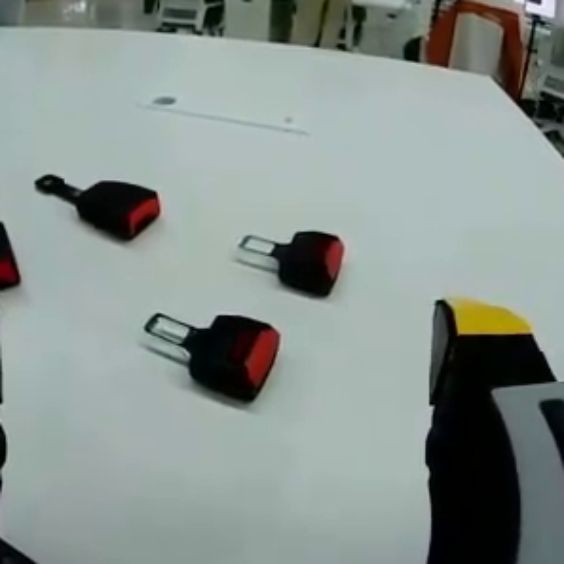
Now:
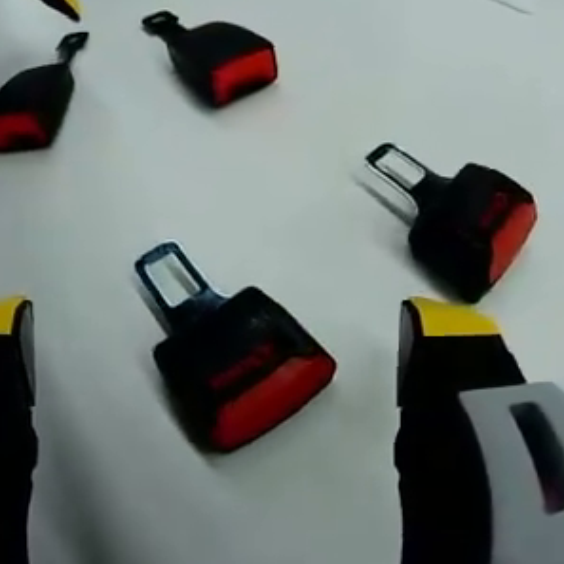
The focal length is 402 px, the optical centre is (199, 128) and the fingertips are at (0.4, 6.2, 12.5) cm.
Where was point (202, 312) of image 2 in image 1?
[201, 335]
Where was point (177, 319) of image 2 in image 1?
[189, 344]
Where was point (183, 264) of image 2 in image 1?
[172, 321]
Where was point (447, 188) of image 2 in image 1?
[291, 247]
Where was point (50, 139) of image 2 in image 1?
[18, 278]
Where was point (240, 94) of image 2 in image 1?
[141, 227]
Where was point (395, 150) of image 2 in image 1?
[254, 237]
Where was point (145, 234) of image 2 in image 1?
[129, 318]
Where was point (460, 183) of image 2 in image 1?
[296, 242]
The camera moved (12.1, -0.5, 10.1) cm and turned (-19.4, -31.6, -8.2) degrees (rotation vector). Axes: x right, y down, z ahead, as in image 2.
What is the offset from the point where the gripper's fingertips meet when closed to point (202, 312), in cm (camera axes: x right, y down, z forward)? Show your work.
Match in image 1: (201, 335)
Lens distortion: large, but it has little effect on this depth
Corrected for the turn = (201, 335) rotated by (19.4, 31.6, 8.2) degrees = (412, 213)
Parallax in x = 412 − 202 = 210 px
Pixels from centre = 412 − 199 = 213 px
Depth = (focal length × move right − pixels from centre × move ahead) ÷ parallax = (402 × 12.1 − 213 × 10.1) ÷ 210 = (4864.2 − 2151.3) ÷ 210 = 2712.9 ÷ 210 = 12.9 cm
Right of the camera ≈ 0.1 cm
Down from the camera ≈ 6.4 cm
From the fingertips = (right, down, depth) − fingertips = (0.1, 6.4, 12.9) − (0.4, 6.2, 12.5) = (-0.3, 0.2, 0.4) cm
Would closing now pinch that exact spot? yes
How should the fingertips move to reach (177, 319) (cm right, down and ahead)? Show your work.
Match in image 1: (189, 344)
Lens distortion: large, but it has little effect on this depth
Corrected for the turn = (189, 344) rotated by (19.4, 31.6, 8.2) degrees = (397, 217)
Parallax in x = 397 − 177 = 220 px
Pixels from centre = 397 − 199 = 198 px
Depth = (focal length × move right − pixels from centre × move ahead) ÷ parallax = (402 × 12.1 − 198 × 10.1) ÷ 220 = (4864.2 − 1999.8) ÷ 220 = 2864.4 ÷ 220 = 13.0 cm
Right of the camera ≈ -0.8 cm
Down from the camera ≈ 6.8 cm
From the fingertips = (right, down, depth) − fingertips = (-0.8, 6.8, 13.0) − (0.4, 6.2, 12.5) = (-1.2, 0.6, 0.5) cm
Would closing now pinch that exact spot? yes
